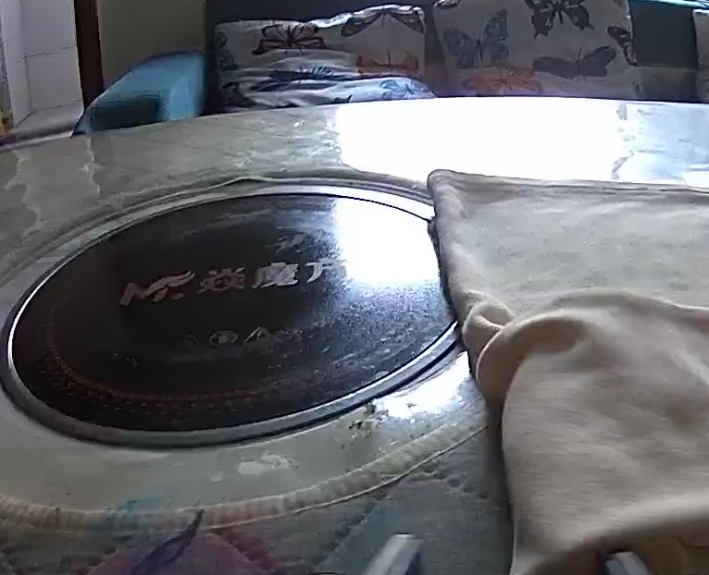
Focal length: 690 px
Need to know the nearer one: the point at [639, 325] or the point at [532, 53].
Answer:
The point at [639, 325].
Is it the point at [432, 355] or the point at [465, 48] that's closer to the camera?
Answer:
The point at [432, 355].
Does the point at [278, 68] appear closer to the camera than the point at [534, 236] in this picture?
Answer:
No.
